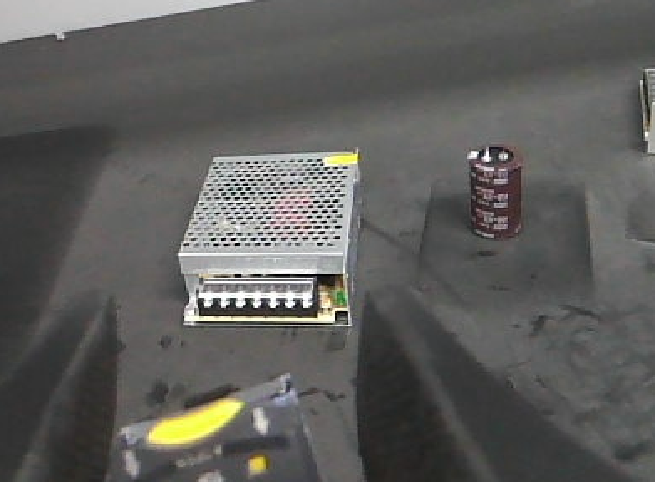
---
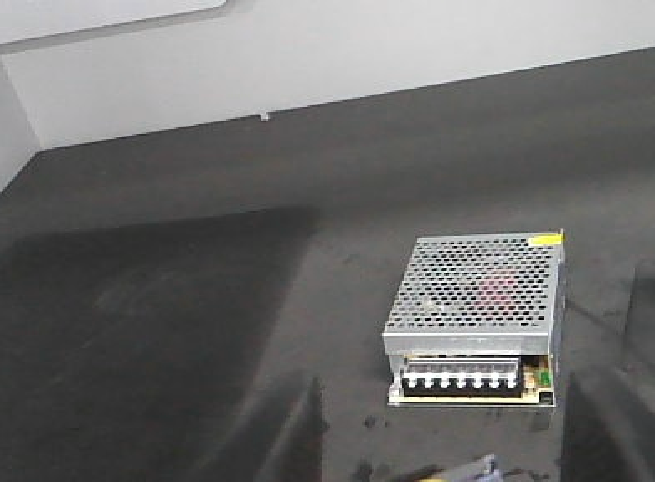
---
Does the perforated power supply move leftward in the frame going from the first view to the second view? No
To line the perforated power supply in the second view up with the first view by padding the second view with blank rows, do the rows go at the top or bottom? Bottom
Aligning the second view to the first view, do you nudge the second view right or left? Left
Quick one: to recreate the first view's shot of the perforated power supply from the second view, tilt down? Yes
